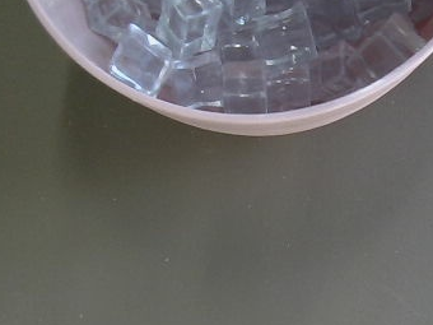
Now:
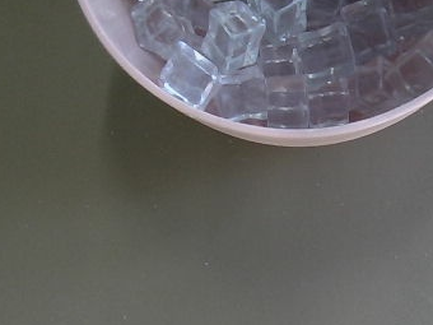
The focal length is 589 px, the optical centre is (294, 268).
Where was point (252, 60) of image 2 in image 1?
[210, 45]
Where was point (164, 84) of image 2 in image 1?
[114, 70]
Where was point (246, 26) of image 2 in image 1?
[201, 7]
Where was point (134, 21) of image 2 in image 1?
[86, 3]
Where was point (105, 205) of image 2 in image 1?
[60, 199]
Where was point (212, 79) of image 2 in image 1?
[164, 64]
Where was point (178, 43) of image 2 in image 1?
[130, 26]
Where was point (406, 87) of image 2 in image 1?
[371, 74]
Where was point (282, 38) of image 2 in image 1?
[240, 22]
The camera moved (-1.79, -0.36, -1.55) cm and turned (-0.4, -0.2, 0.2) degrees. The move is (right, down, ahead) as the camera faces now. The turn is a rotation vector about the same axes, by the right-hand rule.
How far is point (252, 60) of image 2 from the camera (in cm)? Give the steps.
In image 1: (210, 45)
Lens distortion: small
Without the rotation = (210, 45) rotated by (0.4, 0.2, -0.2) degrees = (211, 41)
Shift in x = 211 - 252 = -41 px
Pixels from centre = 211 - 294 = -83 px
Depth = (focal length * move right - pixels from centre * move ahead) / shift = (589 * (-1.79) - (-83) * (-1.55)) / (-41) = (-1054.31 - 128.65) / (-41) = -1182.96 / (-41) = 28.9 cm
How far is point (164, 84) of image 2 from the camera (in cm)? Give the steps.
In image 1: (114, 70)
Lens distortion: small
Without the rotation = (114, 70) rotated by (0.4, 0.2, -0.2) degrees = (115, 66)
Shift in x = 115 - 164 = -49 px
Pixels from centre = 115 - 294 = -179 px
Depth = (focal length * move right - pixels from centre * move ahead) / shift = (589 * (-1.79) - (-179) * (-1.55)) / (-49) = (-1054.31 - 277.45) / (-49) = -1331.76 / (-49) = 27.2 cm
